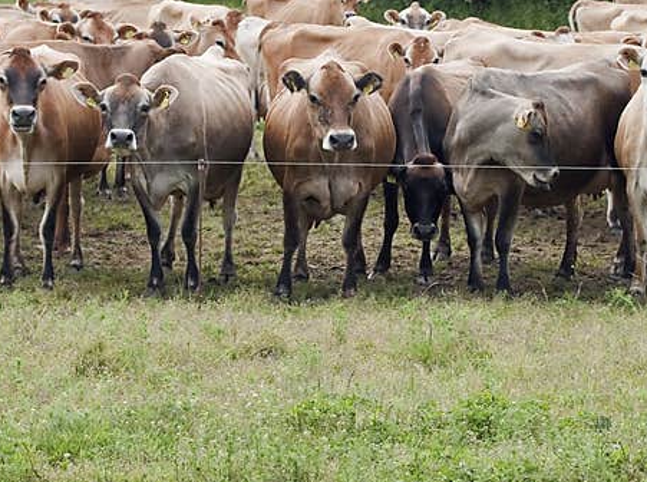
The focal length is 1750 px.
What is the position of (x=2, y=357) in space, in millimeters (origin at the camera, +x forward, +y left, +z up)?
(10568, 1917, -697)

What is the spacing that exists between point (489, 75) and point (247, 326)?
3854mm

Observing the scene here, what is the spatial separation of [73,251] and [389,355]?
4735 mm

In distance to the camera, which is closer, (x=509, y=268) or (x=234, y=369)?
(x=234, y=369)

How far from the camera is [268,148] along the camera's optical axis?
1428cm

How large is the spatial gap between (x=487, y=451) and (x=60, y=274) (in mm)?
6510

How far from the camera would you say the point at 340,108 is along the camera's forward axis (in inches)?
530

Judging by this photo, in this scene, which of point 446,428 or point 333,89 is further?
point 333,89

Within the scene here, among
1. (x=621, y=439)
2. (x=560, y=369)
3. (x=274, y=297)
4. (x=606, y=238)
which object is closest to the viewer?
(x=621, y=439)

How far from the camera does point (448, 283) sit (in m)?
14.2

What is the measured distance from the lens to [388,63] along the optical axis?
17.2 metres

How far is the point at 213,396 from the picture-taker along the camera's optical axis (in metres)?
9.73

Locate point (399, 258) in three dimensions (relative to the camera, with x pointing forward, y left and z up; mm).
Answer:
(15386, -667, -157)

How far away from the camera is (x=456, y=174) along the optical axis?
13.9 meters

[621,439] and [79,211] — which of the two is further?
[79,211]

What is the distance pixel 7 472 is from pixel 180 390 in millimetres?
1707

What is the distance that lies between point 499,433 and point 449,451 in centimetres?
42

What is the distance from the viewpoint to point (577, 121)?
1427cm

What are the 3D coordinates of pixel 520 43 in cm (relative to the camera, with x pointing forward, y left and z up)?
(1666, -188, 188)

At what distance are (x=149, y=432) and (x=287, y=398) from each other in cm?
96

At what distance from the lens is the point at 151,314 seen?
40.0 ft

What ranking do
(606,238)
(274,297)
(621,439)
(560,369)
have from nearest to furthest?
(621,439)
(560,369)
(274,297)
(606,238)

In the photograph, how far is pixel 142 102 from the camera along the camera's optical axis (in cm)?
1353
